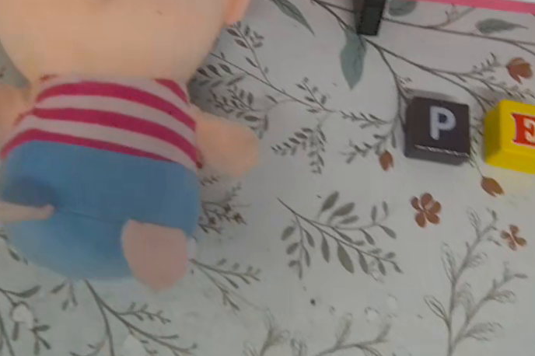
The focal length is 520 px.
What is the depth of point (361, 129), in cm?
28.9
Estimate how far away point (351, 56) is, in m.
0.307
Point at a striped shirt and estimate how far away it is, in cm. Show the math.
Location: (123, 116)
Edge pixels: (20, 114), (195, 125)
Size in the image = √((195 - 20)² + (125 - 114)²) = 175 px
True size ≈ 7.2 cm
Distance from the camera = focal length · true size / size in the image = 520 · 7.2 / 175 = 21.4 cm
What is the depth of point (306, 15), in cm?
31.8
